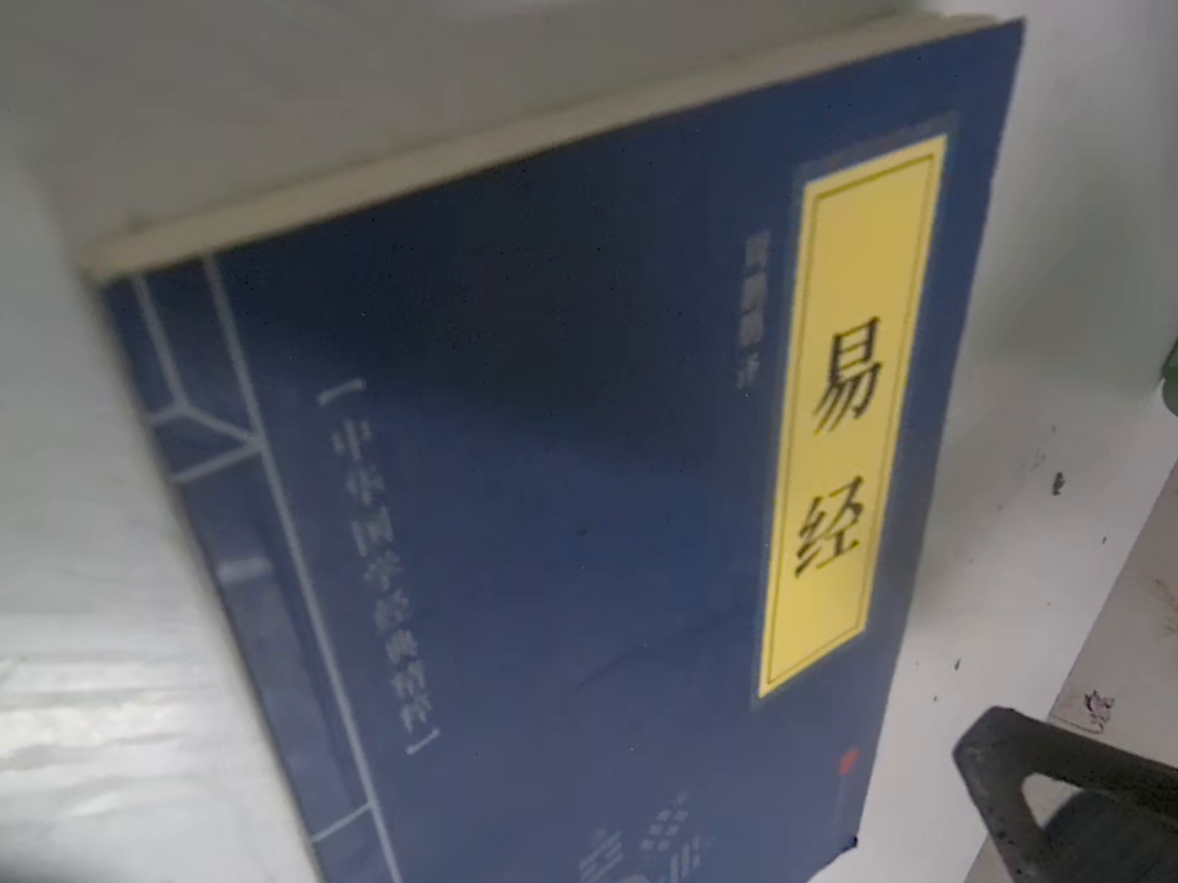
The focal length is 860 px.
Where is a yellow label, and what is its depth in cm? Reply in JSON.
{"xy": [863, 206], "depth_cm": 12.2}
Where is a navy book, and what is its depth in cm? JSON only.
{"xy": [548, 387], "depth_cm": 9.8}
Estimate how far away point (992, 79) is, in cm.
12.5
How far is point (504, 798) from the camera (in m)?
0.127
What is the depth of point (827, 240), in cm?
12.1
